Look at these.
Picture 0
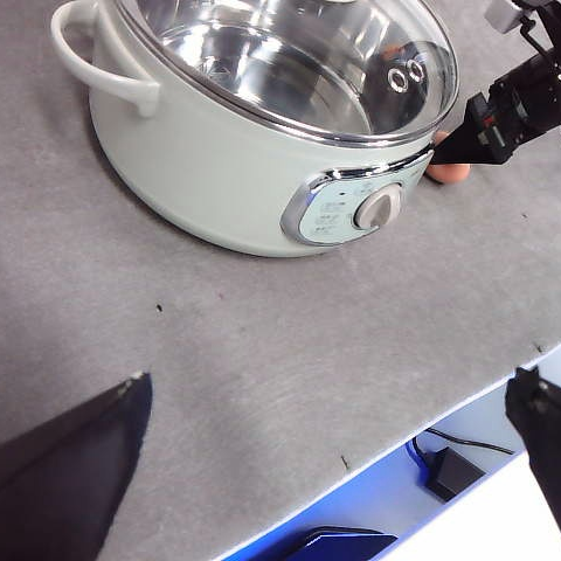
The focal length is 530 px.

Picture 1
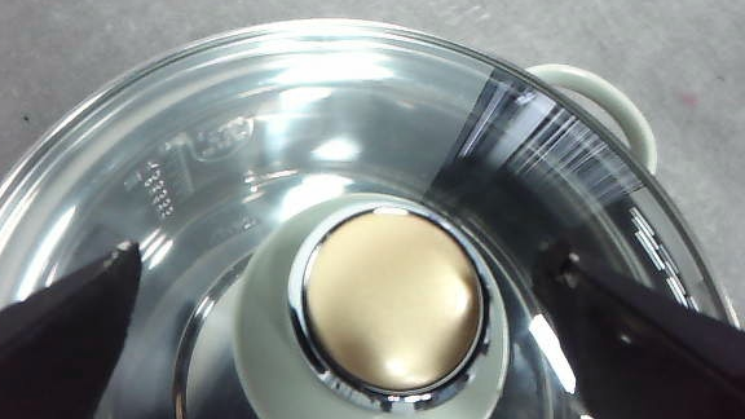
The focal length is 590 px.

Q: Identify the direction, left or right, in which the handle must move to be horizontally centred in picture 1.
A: left
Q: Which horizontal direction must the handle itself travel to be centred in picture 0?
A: right
